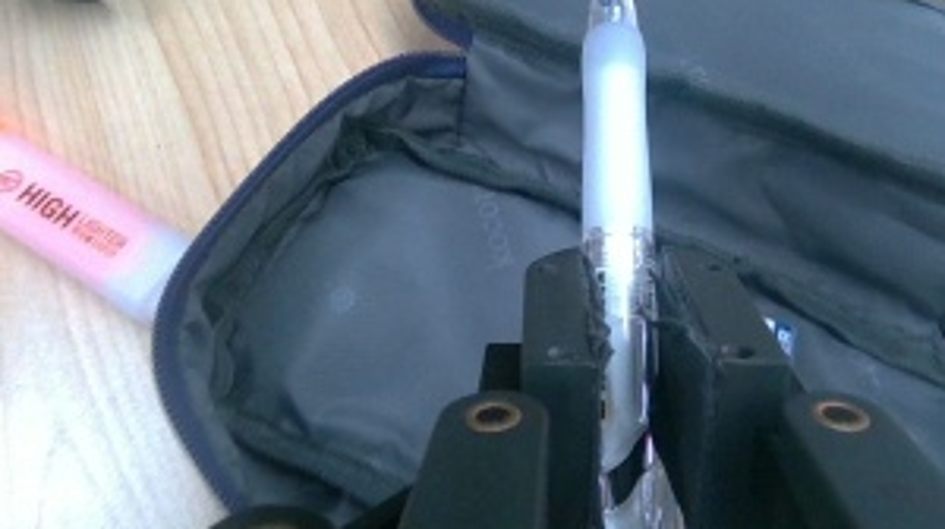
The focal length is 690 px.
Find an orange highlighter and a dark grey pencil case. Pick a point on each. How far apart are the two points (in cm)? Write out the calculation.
Orange highlighter: at (33, 206), depth ≈ 18.8 cm
Dark grey pencil case: at (417, 303), depth ≈ 18.6 cm
Offset in the image plane ≈ 11.1 cm
Depth offset = 18.8 − 18.6 = 0.2 cm
Straight-line distance = √(offset in the image plane² + depth offset²) = √(11.1² + 0.2²) = 11.1 cm
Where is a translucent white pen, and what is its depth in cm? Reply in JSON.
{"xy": [615, 111], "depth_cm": 10.4}
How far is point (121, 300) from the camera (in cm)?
18.1
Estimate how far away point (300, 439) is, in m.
0.17
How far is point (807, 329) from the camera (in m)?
0.19
